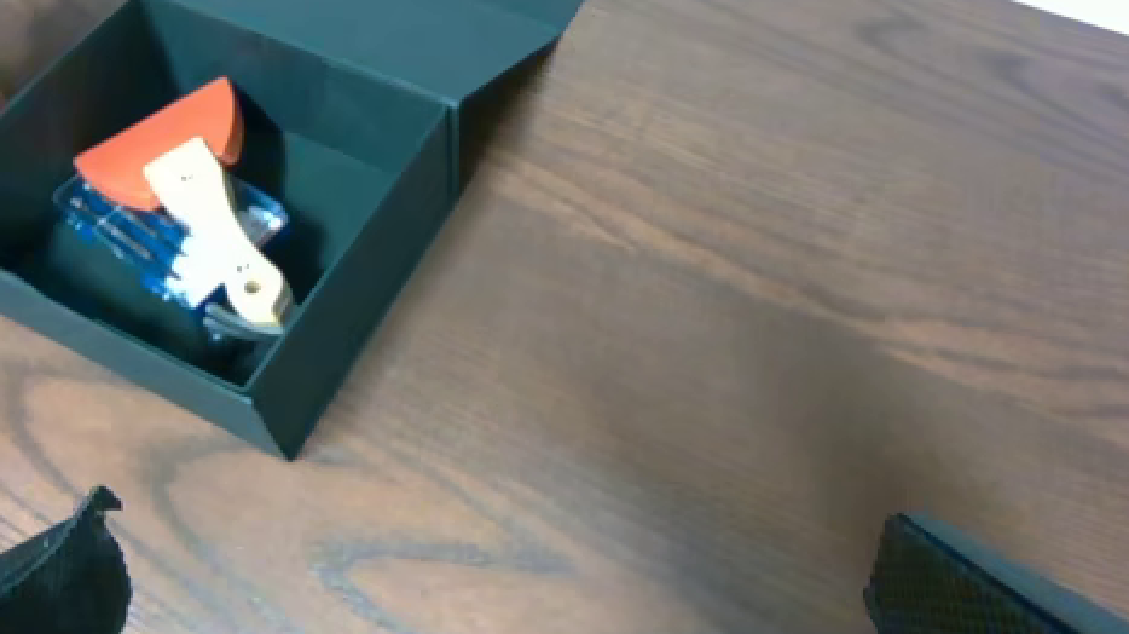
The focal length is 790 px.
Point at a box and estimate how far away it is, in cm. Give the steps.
Position in the image: (361, 30)
Edge pixels: (103, 22), (437, 231)
Span in the image = √((437 − 103)² + (231 − 22)²) = 394 px
True span ≈ 21.6 cm
Depth = focal length × true span / span in the image = 790 × 21.6 / 394 = 43.3 cm
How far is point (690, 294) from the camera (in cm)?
44.2
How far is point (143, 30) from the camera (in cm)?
45.0
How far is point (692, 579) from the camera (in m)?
0.36
